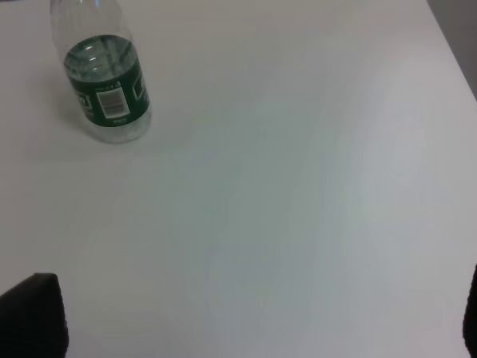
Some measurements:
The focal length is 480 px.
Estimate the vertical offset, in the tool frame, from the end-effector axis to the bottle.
Up 0.041m.
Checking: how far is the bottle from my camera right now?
0.374m.
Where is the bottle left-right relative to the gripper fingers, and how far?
Left 0.127m.
